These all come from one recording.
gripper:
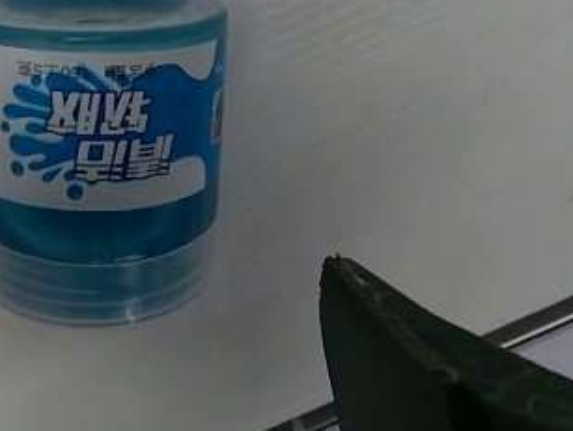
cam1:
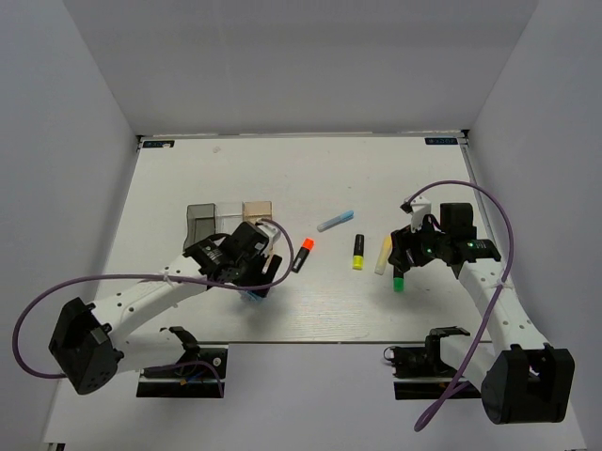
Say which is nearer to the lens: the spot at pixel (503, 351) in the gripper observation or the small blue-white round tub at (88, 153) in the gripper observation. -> spot at pixel (503, 351) in the gripper observation
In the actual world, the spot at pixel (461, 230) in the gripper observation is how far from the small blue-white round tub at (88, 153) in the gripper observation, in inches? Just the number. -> 5.5
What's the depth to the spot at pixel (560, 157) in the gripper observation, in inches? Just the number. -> 9.6
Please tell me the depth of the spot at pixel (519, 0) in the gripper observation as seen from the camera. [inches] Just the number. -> 8.6
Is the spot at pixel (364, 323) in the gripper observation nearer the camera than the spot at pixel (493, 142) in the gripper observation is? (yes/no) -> yes
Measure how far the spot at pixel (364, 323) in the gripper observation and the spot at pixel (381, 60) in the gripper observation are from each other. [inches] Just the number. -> 4.6
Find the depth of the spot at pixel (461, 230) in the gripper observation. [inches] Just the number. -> 9.8
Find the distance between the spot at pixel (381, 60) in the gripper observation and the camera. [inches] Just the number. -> 8.6
